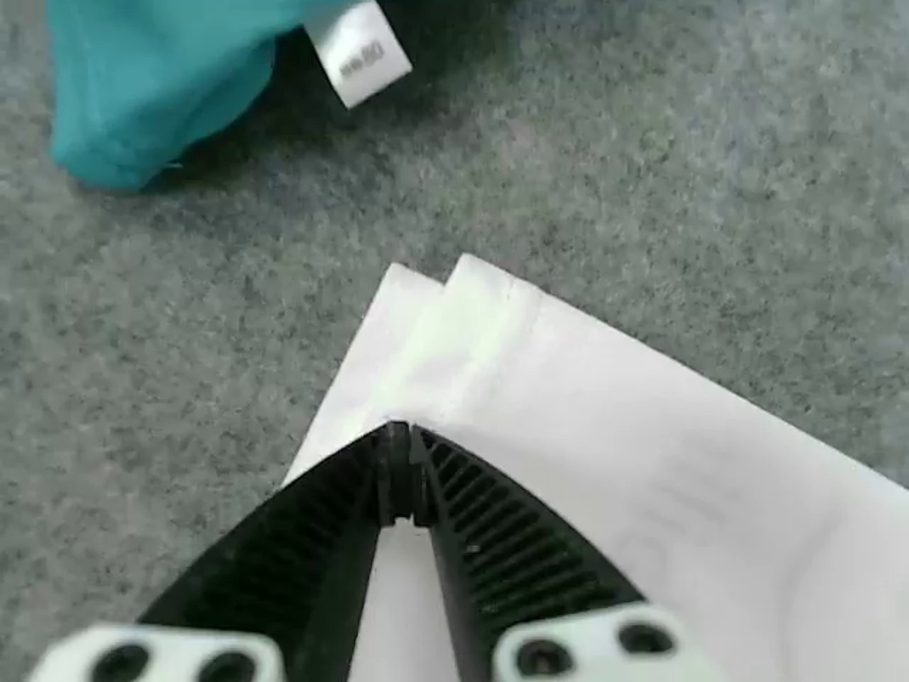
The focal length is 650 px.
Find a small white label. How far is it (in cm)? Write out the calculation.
Position in the image: (354, 56)
Edges: (324, 69), (394, 31)
Apparent size = sqrt((394 - 324)^2 + (69 - 31)^2) = 80 px
Real size ≈ 1.4 cm
Depth = focal length * real size / apparent size = 650 * 1.4 / 80 = 11.4 cm
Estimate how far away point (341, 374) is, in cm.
13.8
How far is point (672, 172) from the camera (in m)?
0.149
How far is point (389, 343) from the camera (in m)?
0.140
